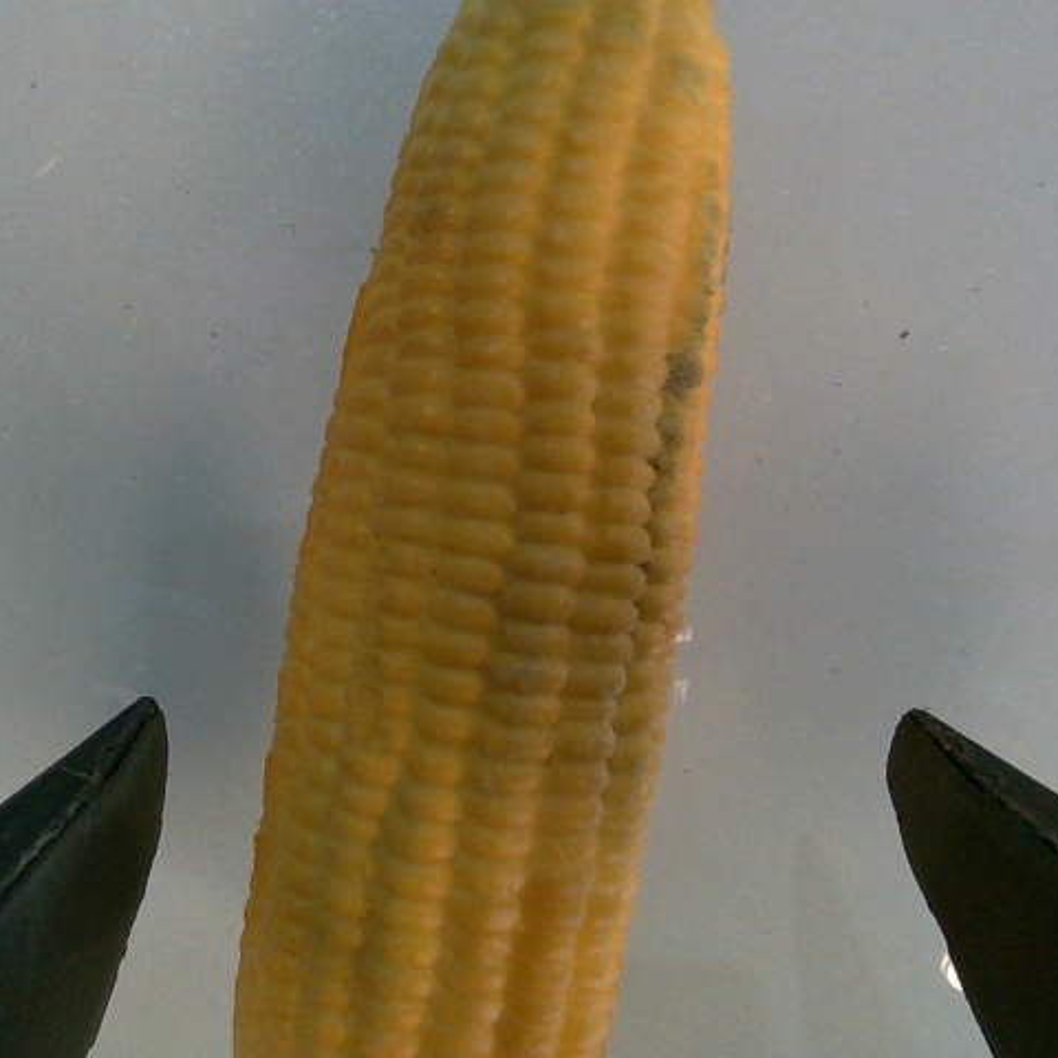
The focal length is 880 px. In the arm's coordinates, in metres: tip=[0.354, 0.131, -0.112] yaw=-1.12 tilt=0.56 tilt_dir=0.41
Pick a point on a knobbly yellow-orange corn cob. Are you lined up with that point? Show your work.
Knobbly yellow-orange corn cob: at (499, 441)
Spot straight below the gripper: (523, 736)
Offset right in the picture: about -0.004 m
Offset up in the picture: about 0.032 m
Picture right, in the arm's axes = (cos(yaw), sin(yaw)) = (cos(-1.12), sin(-1.12)) = (0.436, -0.900)
Picture up, in the arm's axes = (-sin(yaw), cos(yaw)) = (0.900, 0.436)
Move = offset right * picture right + offset up * picture up = -0.004 * (0.436, -0.900) + 0.032 * (0.900, 0.436) = (0.027, 0.018) m
New position = tip + move = (0.354, 0.131) + (0.027, 0.018) = (0.381, 0.149) m
Length of the move = sqrt(0.027^2 + 0.018^2) = 0.032 m
Lined up (within 0.02 m)? 0.032 >= 0.02, so no
